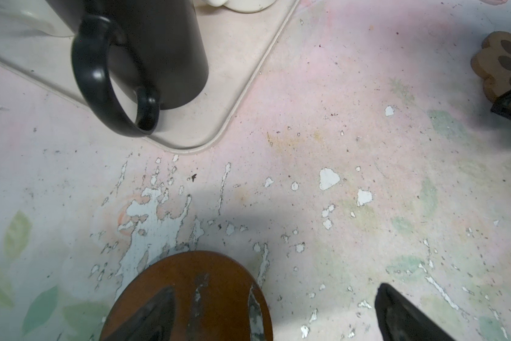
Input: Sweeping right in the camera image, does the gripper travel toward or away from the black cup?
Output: Away from.
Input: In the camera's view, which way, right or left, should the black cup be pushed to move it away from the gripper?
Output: Left.
